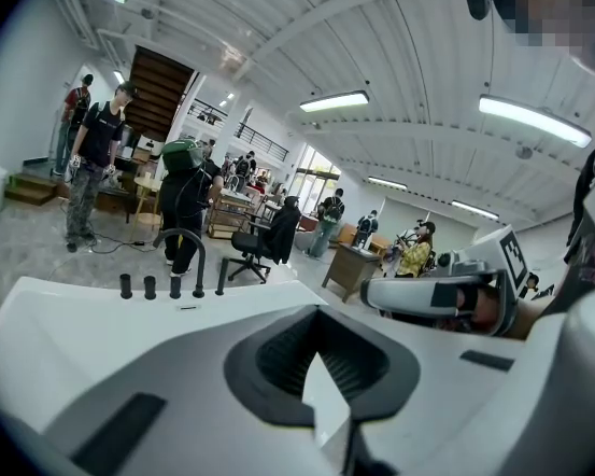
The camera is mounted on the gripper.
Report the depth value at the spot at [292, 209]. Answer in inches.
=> About 60.1 inches.
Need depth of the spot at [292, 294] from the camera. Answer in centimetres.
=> About 75.8 centimetres.
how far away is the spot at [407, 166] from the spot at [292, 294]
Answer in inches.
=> About 116.8 inches.
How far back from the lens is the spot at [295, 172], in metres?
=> About 4.244 metres.
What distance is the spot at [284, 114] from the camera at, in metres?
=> About 2.279 metres.
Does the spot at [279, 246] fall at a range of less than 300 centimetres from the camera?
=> Yep.
